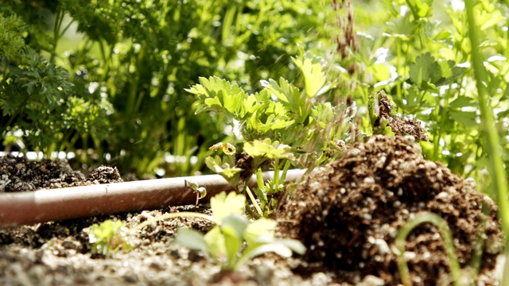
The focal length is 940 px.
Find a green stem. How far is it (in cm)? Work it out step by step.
Location: (172, 217)
Opposite edges: (129, 229), (215, 218)
Apparent size = sqrt((215 - 129)^2 + (229 - 218)^2) = 87 px
Real size ≈ 6.9 cm
Distance = focal length * real size / apparent size = 940 * 6.9 / 87 = 74.6 cm
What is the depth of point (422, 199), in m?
0.744
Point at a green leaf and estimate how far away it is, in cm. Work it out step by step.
Location: (219, 97)
Opposite edges: (185, 89), (251, 107)
Apparent size = sqrt((251 - 185)^2 + (107 - 89)^2) = 68 px
Real size ≈ 5.8 cm
Distance = focal length * real size / apparent size = 940 * 5.8 / 68 = 80.2 cm
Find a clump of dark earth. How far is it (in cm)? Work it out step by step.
Location: (398, 120)
Opposite edges: (374, 103), (425, 141)
Apparent size = sqrt((425 - 374)^2 + (141 - 103)^2) = 64 px
Real size ≈ 5.5 cm
Distance = focal length * real size / apparent size = 940 * 5.5 / 64 = 80.8 cm
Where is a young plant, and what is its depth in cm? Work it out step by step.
Location: (273, 128)
Opposite edges: (207, 158), (343, 107)
Apparent size = sqrt((343 - 207)^2 + (158 - 107)^2) = 145 px
Real size ≈ 12.6 cm
Distance = focal length * real size / apparent size = 940 * 12.6 / 145 = 81.7 cm
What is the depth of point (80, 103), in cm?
98.3
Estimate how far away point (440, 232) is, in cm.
71.1
